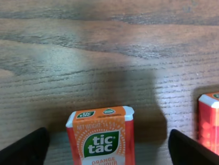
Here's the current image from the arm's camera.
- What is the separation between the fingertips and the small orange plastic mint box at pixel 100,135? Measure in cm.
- The fingertips are 1.5 centimetres from the small orange plastic mint box at pixel 100,135.
